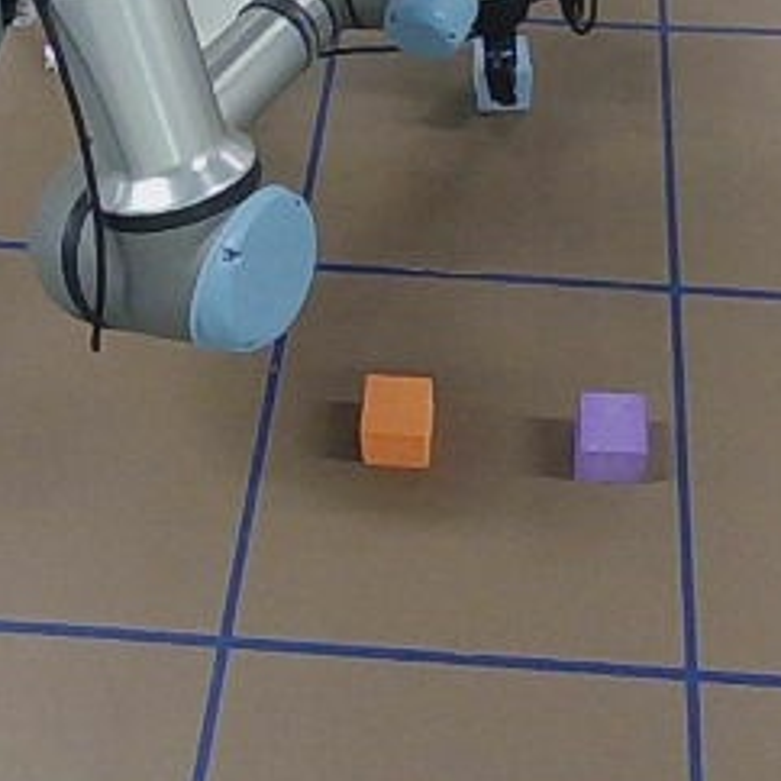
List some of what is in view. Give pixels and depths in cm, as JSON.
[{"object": "orange foam block", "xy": [398, 414], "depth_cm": 107.1}, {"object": "purple foam block", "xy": [614, 424], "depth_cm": 107.1}]
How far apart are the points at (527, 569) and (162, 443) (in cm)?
36.2
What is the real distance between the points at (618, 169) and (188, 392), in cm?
52.6
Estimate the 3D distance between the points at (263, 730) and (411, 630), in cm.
14.7
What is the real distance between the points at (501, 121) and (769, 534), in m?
0.556
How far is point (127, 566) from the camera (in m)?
1.056
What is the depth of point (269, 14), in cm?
105.7
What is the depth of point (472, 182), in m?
1.313
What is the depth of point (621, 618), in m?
1.031
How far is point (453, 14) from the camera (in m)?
1.056
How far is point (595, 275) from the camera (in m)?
1.240
